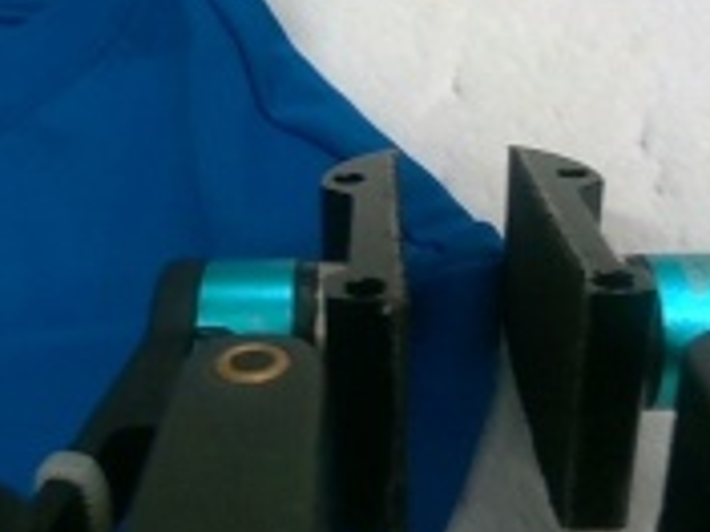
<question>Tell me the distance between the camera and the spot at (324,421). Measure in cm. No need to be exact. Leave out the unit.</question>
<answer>7</answer>
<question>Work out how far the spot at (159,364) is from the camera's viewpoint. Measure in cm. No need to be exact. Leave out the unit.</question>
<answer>8</answer>
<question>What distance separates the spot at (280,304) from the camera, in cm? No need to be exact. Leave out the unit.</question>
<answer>8</answer>
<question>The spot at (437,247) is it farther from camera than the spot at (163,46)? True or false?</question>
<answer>False.</answer>
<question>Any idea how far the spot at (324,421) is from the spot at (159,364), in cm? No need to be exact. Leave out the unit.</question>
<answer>2</answer>
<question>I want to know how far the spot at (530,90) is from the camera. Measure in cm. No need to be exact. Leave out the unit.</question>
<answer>13</answer>
